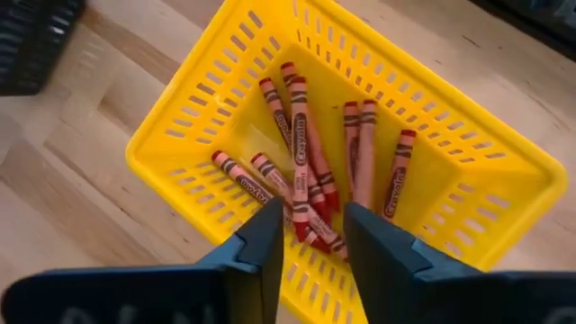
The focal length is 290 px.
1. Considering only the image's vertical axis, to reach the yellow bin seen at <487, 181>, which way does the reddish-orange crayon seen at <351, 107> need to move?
down
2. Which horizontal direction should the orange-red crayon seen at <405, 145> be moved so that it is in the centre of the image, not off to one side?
left
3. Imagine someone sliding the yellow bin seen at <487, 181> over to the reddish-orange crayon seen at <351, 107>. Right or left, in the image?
left
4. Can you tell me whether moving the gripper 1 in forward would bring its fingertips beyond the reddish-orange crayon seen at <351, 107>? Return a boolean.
false
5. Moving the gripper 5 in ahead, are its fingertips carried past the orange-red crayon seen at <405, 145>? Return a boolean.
true
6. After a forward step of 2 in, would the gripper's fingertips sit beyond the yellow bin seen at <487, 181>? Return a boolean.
true
